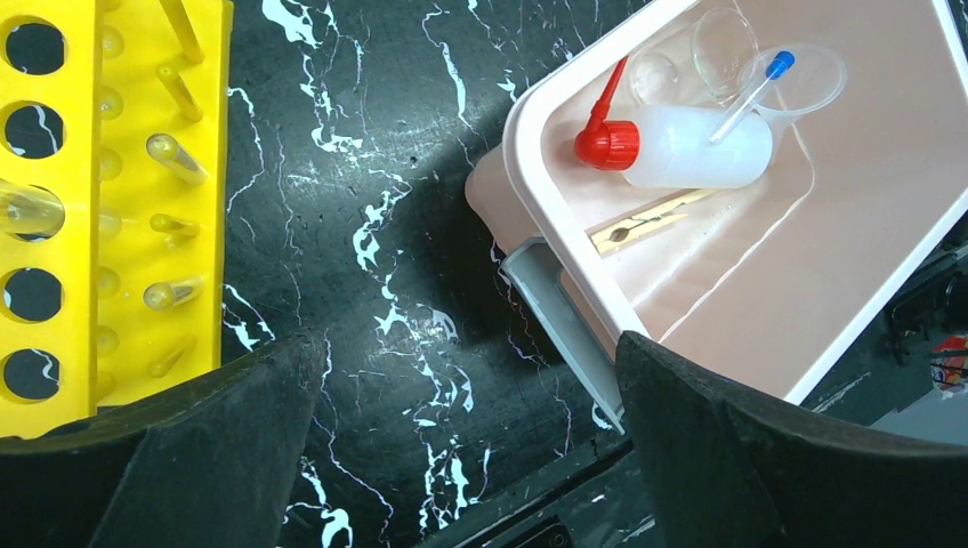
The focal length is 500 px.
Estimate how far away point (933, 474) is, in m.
0.05
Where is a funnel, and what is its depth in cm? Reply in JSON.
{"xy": [808, 88], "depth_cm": 35.5}
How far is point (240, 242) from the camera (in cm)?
29.6
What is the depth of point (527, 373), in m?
0.37
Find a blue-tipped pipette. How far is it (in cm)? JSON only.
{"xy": [755, 90], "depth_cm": 34.4}
